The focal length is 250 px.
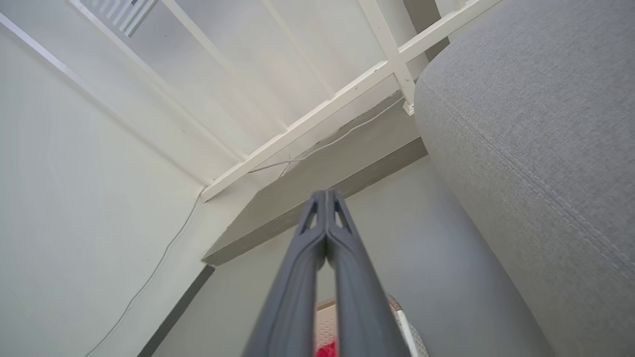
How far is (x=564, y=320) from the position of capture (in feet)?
0.59

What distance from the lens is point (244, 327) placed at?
693 millimetres

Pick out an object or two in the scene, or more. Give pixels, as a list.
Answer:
- basket (404, 325)

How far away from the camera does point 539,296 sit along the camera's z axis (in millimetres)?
213

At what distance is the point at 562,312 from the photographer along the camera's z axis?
180mm

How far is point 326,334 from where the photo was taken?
1.447 ft
